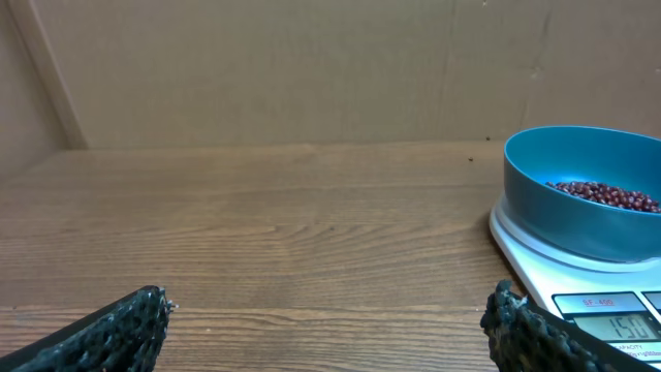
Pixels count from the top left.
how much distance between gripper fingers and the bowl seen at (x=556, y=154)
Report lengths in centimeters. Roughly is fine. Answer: 38
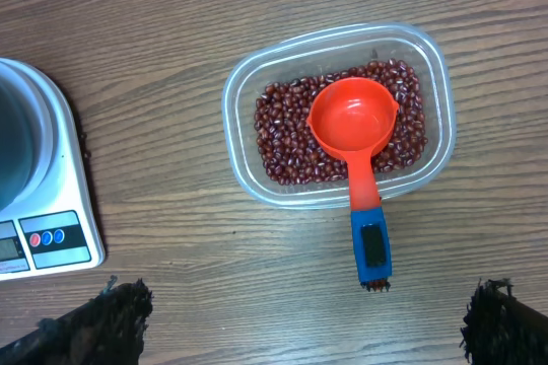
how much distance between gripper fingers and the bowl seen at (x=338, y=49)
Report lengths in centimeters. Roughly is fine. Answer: 19
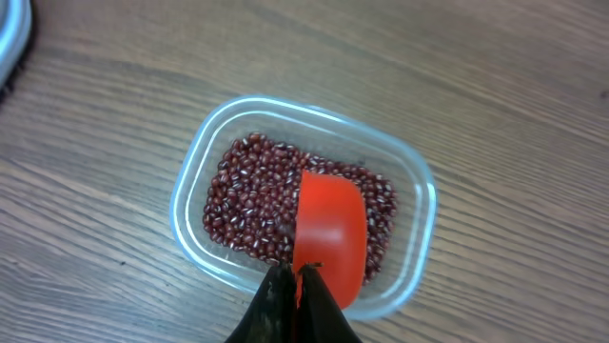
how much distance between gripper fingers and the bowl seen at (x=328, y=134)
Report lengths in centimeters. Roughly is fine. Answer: 13
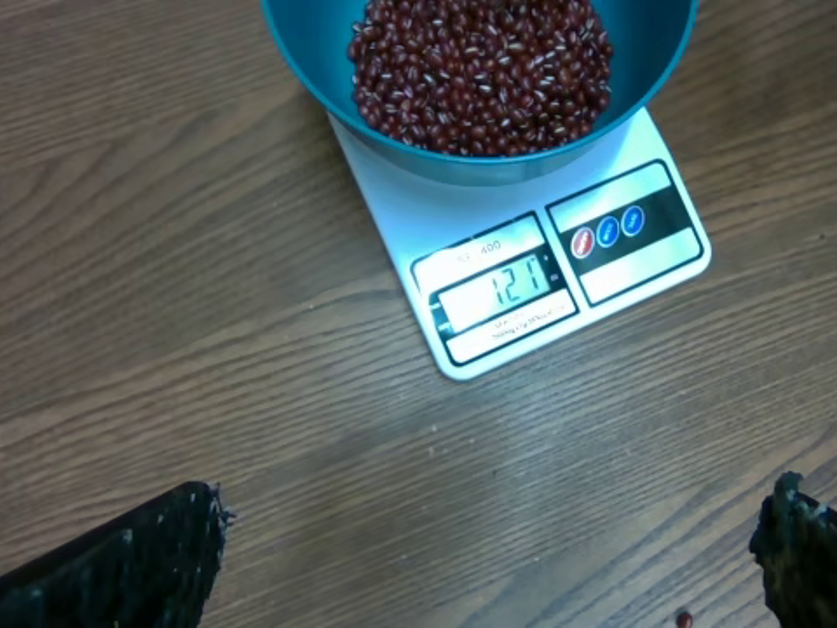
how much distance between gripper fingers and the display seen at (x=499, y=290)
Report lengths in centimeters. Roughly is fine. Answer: 19
